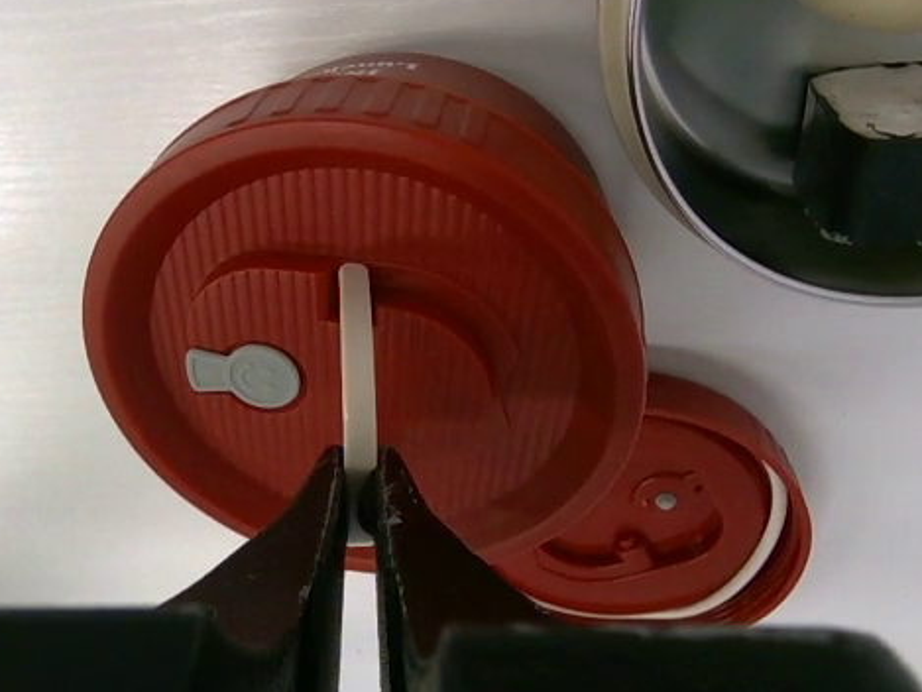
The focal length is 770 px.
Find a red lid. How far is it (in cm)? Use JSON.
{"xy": [413, 168], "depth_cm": 12.8}
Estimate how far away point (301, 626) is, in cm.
6.9
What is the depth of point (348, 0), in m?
0.187
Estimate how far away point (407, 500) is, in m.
0.113
